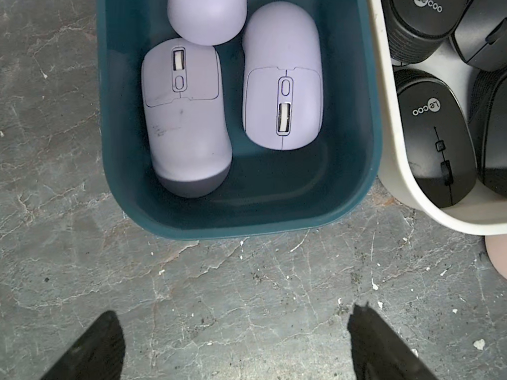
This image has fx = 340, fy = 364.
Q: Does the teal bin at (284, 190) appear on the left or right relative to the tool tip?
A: The teal bin at (284, 190) lies to the gripper's right.
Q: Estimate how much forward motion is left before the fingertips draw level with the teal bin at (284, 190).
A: In the pointing direction, the distance still to close between the jaws and the teal bin at (284, 190) is 150 mm.
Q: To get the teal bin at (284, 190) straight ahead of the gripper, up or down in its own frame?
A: In the gripper frame, pointing straight at the teal bin at (284, 190) requires the gripper to move down.
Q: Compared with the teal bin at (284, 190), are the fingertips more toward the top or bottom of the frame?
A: The fingertips are nearer the bottom of the frame than the teal bin at (284, 190).
